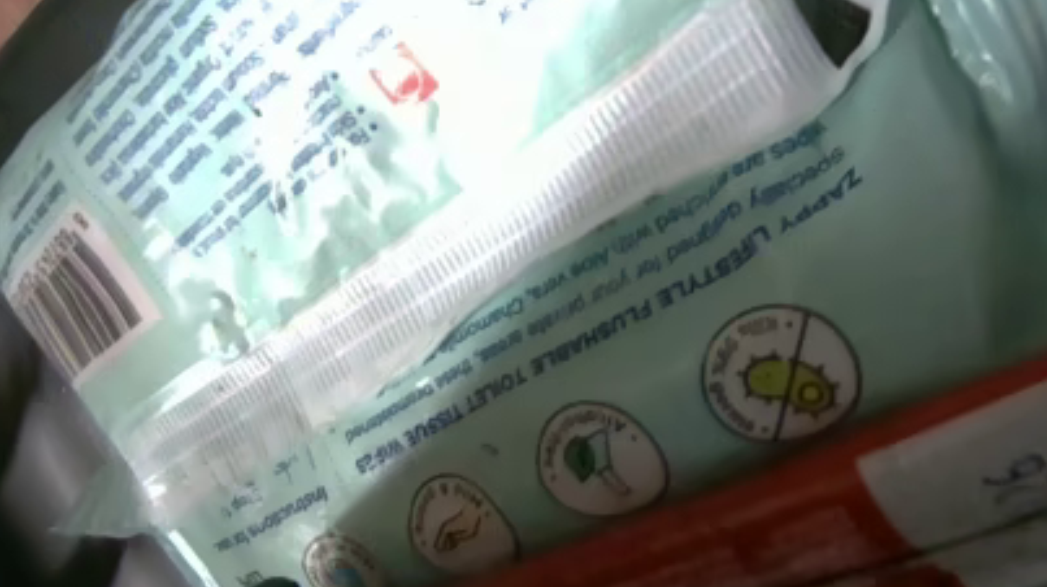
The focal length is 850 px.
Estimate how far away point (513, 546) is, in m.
0.083
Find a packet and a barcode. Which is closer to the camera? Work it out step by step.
Packet: pixel (448, 48), depth ≈ 7.2 cm
Barcode: pixel (84, 307), depth ≈ 9.8 cm
Compare the depths: 7.2 < 9.8
Answer: packet
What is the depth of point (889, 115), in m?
0.065
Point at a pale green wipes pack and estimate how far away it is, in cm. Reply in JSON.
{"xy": [887, 253], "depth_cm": 6.5}
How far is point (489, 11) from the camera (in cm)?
7.0
